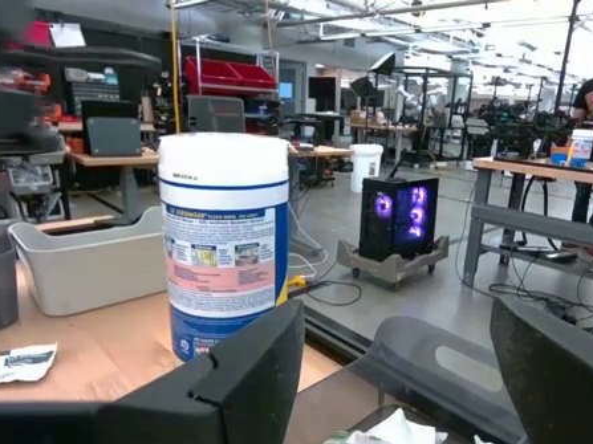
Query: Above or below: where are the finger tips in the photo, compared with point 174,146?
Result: Below
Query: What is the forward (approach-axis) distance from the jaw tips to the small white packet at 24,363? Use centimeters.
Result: Approx. 23.8cm
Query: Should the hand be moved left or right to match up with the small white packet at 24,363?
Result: Left
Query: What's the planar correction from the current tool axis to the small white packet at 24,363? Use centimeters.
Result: Left: 32.1cm, then down: 19.3cm
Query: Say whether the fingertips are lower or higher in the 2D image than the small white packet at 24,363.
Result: Higher
